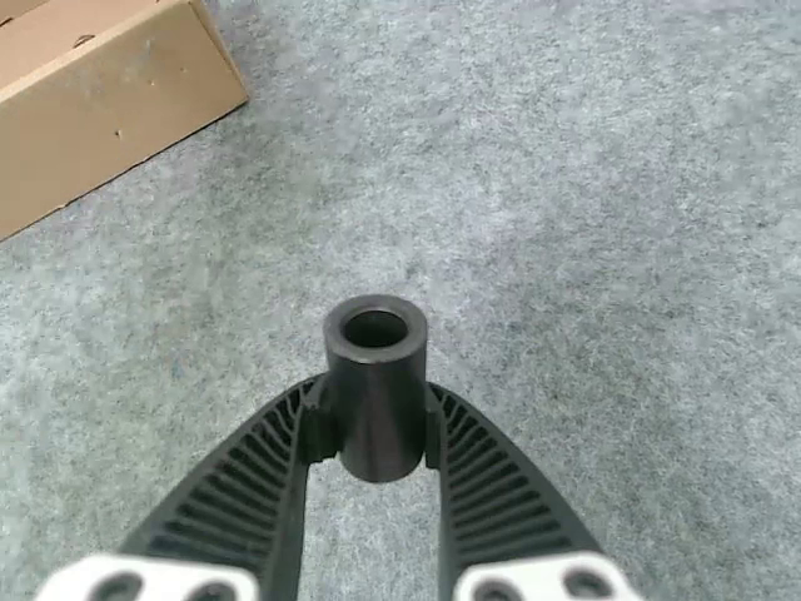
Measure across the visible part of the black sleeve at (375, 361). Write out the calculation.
Physical size: about 4.0 cm
Edge pixels: (375, 294), (375, 482)
Apparent size = 482 - 294 = 188 px
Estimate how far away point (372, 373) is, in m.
0.097
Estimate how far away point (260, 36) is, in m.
0.340
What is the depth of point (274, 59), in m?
0.329
